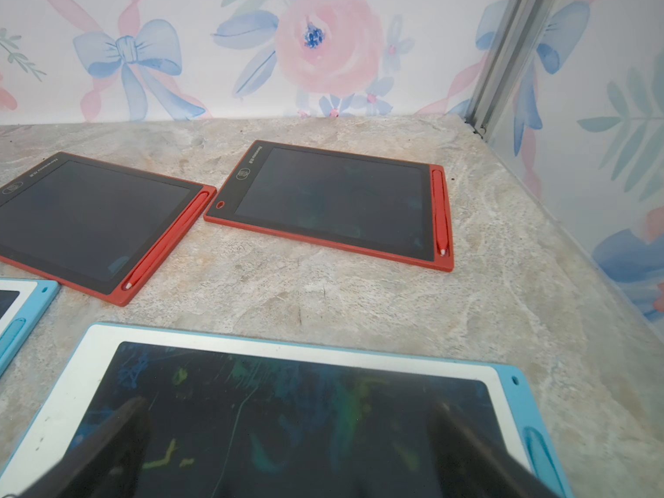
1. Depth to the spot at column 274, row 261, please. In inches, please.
10 in
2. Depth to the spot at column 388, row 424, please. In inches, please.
7 in
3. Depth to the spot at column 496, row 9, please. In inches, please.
16 in
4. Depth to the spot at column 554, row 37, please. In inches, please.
15 in
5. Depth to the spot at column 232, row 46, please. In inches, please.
15 in
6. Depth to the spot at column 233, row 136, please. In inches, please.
16 in
